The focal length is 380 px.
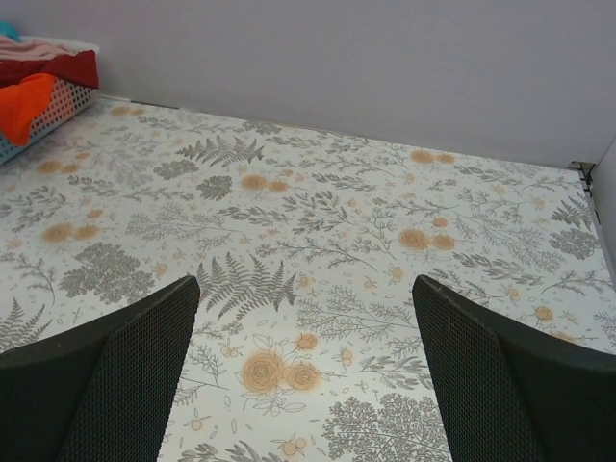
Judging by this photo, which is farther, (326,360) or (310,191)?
(310,191)

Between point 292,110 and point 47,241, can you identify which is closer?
point 47,241

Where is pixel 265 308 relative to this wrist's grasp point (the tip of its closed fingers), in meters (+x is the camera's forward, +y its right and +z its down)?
(0.289, -0.049, 0.066)

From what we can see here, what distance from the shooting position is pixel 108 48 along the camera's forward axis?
76.1 cm

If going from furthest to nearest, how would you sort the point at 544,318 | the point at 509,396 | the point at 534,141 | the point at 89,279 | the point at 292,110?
the point at 292,110
the point at 534,141
the point at 89,279
the point at 544,318
the point at 509,396

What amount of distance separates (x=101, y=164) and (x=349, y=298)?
488 mm

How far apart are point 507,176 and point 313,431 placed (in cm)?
49.8

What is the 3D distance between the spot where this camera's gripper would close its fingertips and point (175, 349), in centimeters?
5.3

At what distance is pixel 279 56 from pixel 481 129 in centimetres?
37.5

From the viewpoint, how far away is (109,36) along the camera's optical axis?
2.428 ft

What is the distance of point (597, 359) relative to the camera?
0.070m

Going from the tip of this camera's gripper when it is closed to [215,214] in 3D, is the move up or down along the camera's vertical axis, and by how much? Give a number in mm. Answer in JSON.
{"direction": "up", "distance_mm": 50}

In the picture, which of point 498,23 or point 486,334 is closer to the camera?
point 486,334

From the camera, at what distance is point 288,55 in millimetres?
659

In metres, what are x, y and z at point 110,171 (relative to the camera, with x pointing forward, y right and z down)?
(0.626, -0.330, -0.106)

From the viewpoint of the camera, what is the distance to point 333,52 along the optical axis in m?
0.632

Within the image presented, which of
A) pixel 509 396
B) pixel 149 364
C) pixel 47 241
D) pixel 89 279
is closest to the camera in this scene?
pixel 509 396

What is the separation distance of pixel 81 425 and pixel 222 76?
0.747m

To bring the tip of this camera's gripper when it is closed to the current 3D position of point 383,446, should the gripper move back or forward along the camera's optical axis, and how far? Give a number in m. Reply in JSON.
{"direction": "forward", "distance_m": 0.187}

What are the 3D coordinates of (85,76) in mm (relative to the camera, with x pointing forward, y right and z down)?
(695, -415, -295)

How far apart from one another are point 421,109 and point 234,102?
36.3 centimetres

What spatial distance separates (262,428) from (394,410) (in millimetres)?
125

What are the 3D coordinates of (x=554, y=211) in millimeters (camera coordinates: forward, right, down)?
(549, 362, -35)

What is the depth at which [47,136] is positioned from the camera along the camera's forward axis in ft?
2.318

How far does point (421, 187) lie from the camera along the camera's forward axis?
59.2 centimetres

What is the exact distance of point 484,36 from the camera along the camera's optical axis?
553 millimetres

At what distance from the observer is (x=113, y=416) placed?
8.5 centimetres
